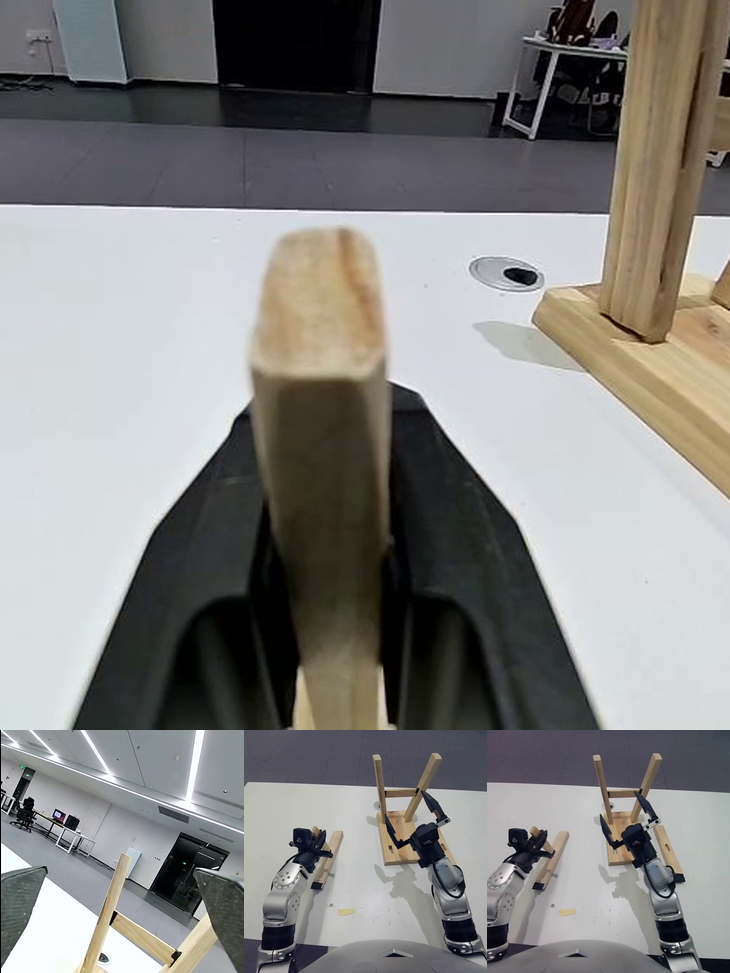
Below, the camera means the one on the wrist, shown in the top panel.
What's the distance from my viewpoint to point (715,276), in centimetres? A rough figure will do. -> 39cm
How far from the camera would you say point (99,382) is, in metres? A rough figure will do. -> 0.23m
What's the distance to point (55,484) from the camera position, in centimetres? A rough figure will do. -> 18cm
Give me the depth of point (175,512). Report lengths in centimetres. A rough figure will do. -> 6cm
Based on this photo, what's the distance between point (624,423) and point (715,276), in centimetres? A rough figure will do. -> 24cm
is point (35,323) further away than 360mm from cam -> no
